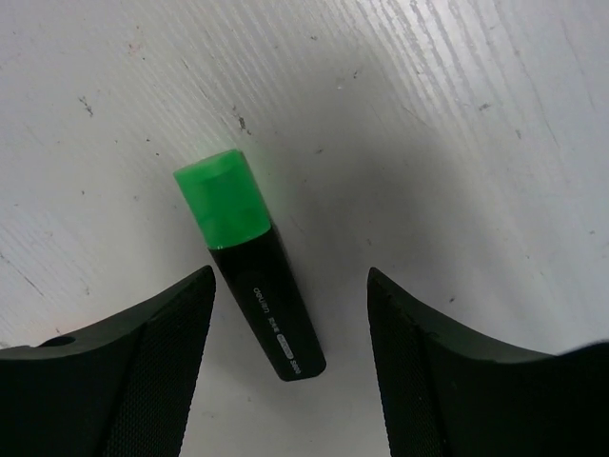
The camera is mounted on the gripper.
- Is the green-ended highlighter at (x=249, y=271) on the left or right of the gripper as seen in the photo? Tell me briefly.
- Left, that's it.
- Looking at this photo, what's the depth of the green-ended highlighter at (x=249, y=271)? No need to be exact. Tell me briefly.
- Somewhere near 15 centimetres.
